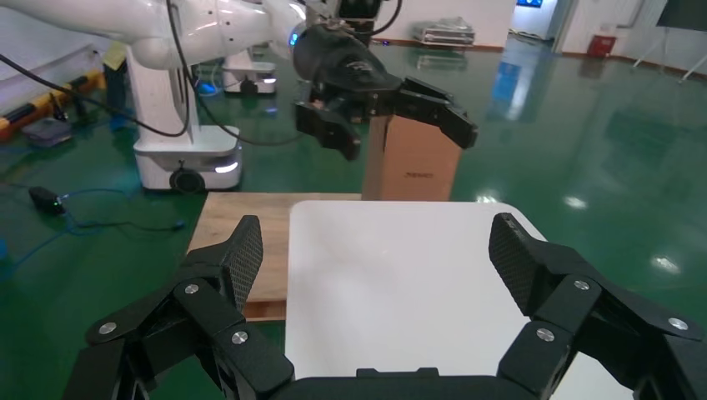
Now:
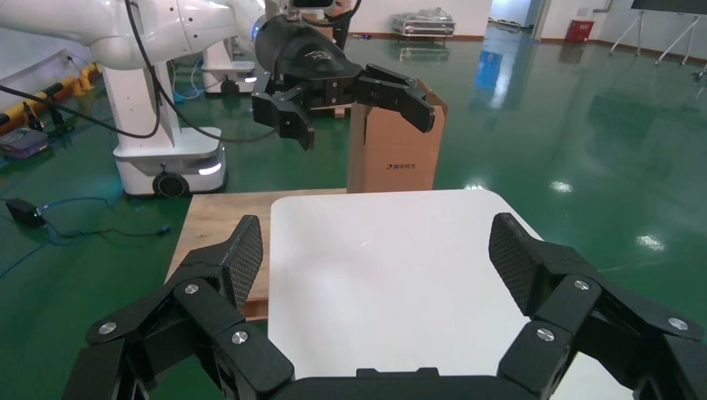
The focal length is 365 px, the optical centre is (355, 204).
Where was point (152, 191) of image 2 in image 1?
[169, 186]
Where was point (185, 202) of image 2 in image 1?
[200, 199]
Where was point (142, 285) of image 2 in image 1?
[155, 278]
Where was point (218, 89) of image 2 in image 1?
[237, 89]
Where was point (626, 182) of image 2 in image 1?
[643, 202]
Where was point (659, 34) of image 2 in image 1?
[684, 52]
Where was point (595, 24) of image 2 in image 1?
[618, 40]
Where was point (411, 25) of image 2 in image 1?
[430, 33]
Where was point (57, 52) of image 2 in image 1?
[84, 46]
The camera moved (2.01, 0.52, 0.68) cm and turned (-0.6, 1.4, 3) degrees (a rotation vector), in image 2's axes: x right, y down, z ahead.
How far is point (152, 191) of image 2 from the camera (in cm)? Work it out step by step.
Same point in image 1: (169, 186)
Lens distortion: small
Corrected for the turn = (169, 186) rotated by (0.6, -1.4, -3) degrees = (157, 192)
Parallax in x = 157 − 152 = 5 px, too small to triangulate
Depth ≈ 203.9 cm
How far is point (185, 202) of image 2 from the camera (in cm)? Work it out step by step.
Same point in image 1: (200, 199)
Lens distortion: small
Corrected for the turn = (200, 199) rotated by (0.6, -1.4, -3) degrees = (189, 204)
Parallax in x = 189 − 185 = 4 px, too small to triangulate
Depth ≈ 202.3 cm
